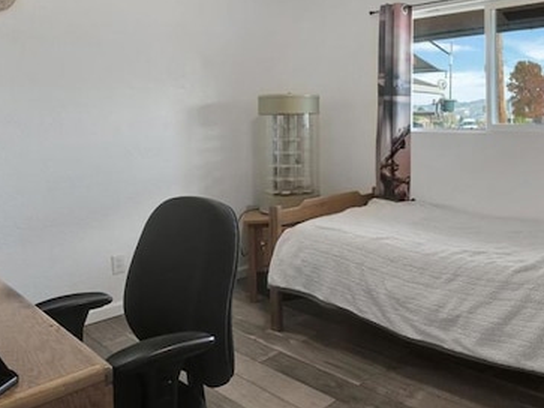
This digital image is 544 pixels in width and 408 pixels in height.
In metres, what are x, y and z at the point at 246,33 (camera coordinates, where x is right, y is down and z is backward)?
(-0.17, -1.25, -3.91)

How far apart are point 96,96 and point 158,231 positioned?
188 cm

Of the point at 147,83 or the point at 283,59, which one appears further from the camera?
the point at 283,59

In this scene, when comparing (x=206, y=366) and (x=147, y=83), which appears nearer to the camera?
(x=206, y=366)

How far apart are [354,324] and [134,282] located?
5.74 feet

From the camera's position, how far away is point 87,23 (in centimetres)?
317

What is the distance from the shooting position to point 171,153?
3572mm

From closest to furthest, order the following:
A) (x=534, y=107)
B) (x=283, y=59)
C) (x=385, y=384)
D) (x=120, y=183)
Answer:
(x=385, y=384) < (x=534, y=107) < (x=120, y=183) < (x=283, y=59)

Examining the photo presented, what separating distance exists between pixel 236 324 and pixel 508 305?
1778 millimetres

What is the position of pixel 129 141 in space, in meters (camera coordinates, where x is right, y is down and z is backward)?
(-0.86, -0.38, -3.38)

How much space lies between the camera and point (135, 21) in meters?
3.35

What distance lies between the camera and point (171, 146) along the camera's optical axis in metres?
3.56

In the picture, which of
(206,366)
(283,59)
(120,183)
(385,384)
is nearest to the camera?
(206,366)

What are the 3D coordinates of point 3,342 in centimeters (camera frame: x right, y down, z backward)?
(-55, 29, -117)

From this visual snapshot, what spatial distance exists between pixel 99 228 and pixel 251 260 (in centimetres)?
95

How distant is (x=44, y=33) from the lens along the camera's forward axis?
9.94ft

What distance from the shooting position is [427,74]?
3443 mm

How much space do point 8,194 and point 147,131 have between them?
2.85ft

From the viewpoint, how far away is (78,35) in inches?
124

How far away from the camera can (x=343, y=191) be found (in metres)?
3.91

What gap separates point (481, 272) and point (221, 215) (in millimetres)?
1150

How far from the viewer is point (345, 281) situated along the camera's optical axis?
2532mm
